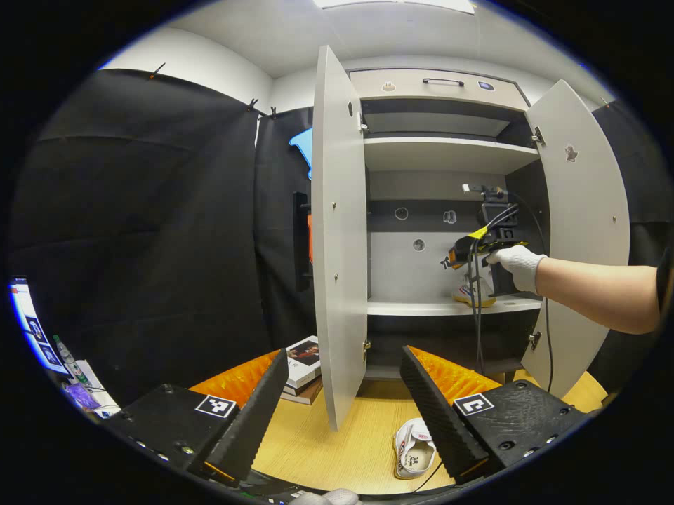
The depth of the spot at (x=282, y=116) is 95 cm.
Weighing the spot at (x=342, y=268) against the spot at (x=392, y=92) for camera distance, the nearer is the spot at (x=342, y=268).
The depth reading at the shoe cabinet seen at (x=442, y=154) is 49 cm.
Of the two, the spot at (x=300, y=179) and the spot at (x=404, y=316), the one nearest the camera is the spot at (x=404, y=316).
